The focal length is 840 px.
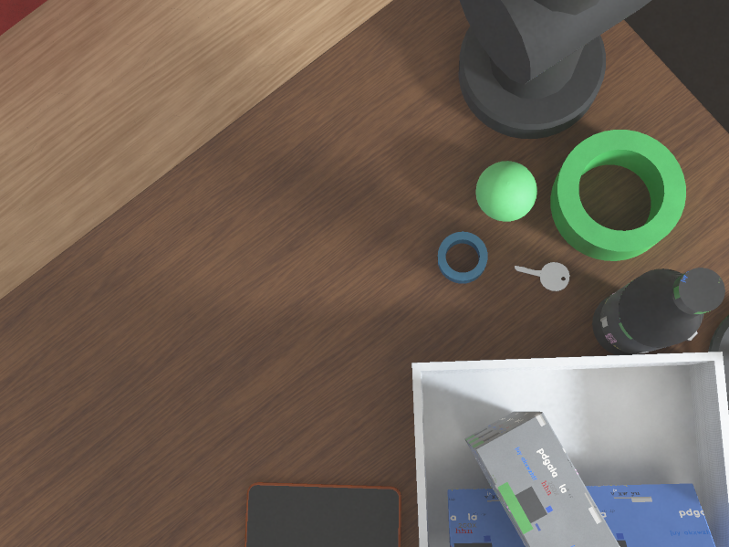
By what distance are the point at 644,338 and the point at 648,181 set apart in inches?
8.22

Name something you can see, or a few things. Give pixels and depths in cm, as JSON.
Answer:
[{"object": "key", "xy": [549, 276], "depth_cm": 79.4}, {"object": "ball", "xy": [506, 191], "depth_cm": 75.7}, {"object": "bottle", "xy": [656, 310], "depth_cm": 61.3}]

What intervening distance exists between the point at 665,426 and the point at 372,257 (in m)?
0.314

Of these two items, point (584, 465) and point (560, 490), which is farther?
point (584, 465)

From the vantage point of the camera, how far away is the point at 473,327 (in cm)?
79.5

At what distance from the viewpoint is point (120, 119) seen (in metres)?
1.508

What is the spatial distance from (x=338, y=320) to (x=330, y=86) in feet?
0.784

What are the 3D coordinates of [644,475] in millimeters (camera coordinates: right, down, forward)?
(254, 183, 758)

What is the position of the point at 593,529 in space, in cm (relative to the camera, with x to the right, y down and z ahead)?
(15.1, 16.9, 55.1)

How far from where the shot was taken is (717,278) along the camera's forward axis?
557 mm

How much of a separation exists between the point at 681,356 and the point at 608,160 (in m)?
0.203

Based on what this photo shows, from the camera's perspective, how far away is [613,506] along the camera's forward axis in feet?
2.294

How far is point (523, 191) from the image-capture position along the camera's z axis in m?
0.759

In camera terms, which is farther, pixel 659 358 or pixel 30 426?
pixel 30 426

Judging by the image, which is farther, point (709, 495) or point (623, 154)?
point (623, 154)

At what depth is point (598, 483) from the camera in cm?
76.0

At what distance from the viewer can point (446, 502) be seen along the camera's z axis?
30.26 inches

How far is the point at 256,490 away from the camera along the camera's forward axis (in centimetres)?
78.0
